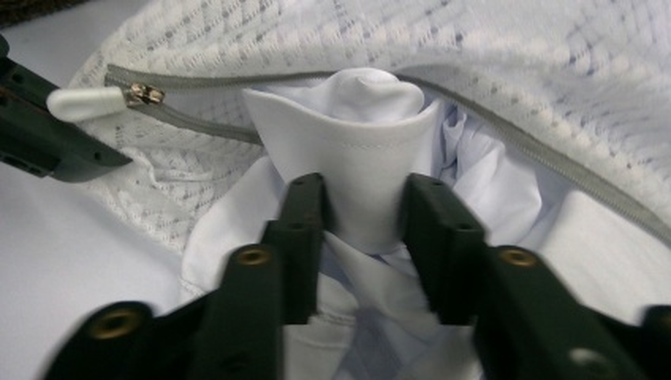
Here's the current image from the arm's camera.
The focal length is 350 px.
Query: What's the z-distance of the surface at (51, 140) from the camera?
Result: 0.11 metres
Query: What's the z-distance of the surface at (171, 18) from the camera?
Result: 0.11 metres
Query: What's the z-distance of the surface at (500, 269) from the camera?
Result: 0.07 metres
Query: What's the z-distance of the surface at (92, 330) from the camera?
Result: 0.05 metres
